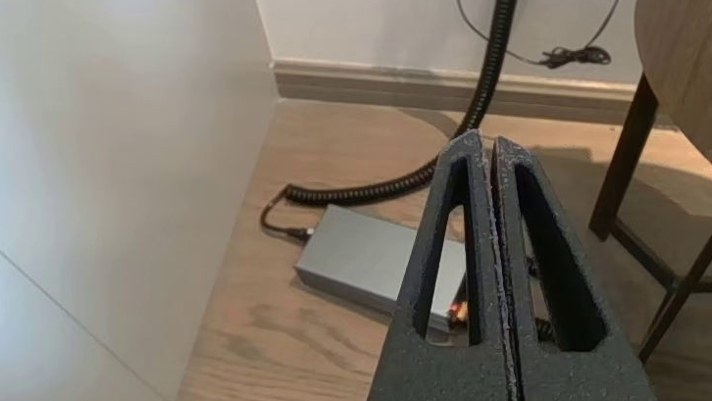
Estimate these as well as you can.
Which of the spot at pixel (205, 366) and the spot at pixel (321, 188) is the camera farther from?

spot at pixel (321, 188)

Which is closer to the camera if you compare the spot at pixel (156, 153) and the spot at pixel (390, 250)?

spot at pixel (156, 153)

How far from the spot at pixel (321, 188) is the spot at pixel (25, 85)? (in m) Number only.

0.469

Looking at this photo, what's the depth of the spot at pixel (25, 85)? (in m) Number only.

0.478

